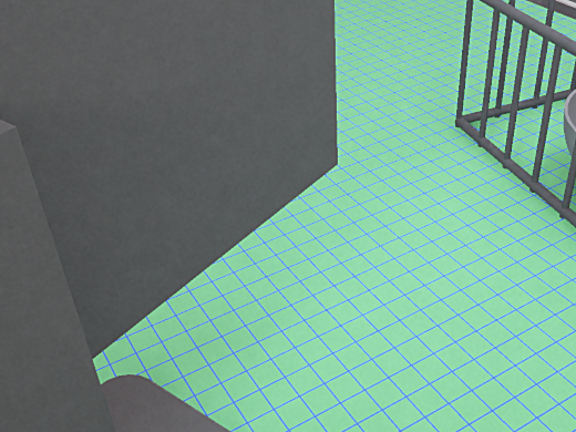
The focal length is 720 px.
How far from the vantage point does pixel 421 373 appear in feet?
1.671

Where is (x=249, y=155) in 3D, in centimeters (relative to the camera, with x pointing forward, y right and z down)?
(41.0, -2.2, -3.4)

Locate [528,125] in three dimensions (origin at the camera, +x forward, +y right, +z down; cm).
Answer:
(77.7, 26.4, -9.9)

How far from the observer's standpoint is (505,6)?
2.113 feet

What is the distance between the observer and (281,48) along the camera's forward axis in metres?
0.400

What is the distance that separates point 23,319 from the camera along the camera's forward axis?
0.931 feet

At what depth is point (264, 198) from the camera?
0.436 meters

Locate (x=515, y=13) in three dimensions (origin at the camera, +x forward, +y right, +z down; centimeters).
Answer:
(63.1, 20.2, -17.9)

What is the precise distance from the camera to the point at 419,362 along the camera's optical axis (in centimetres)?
51.8

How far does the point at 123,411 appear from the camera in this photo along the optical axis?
487 millimetres

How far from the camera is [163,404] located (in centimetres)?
49.0

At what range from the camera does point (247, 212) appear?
0.427m
